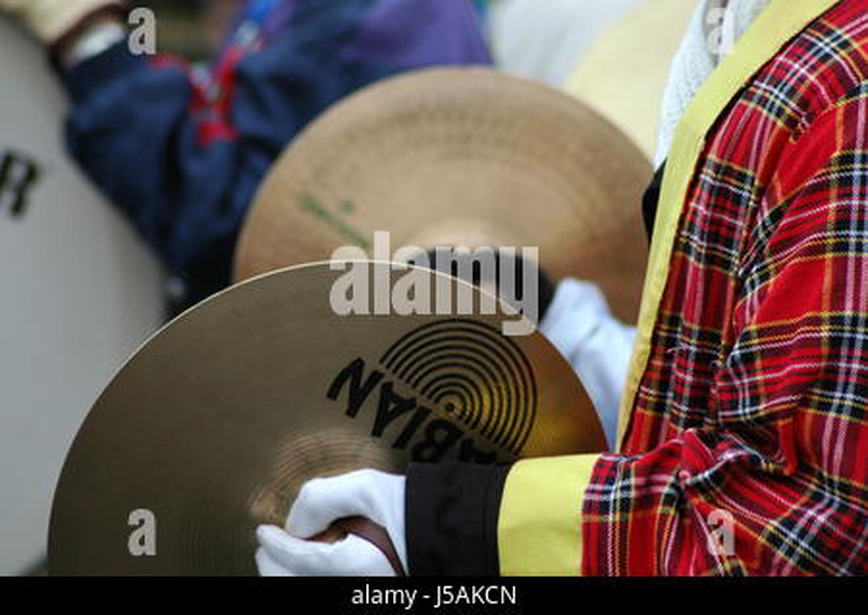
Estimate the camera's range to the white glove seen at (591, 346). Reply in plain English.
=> 1.34 m from the camera.
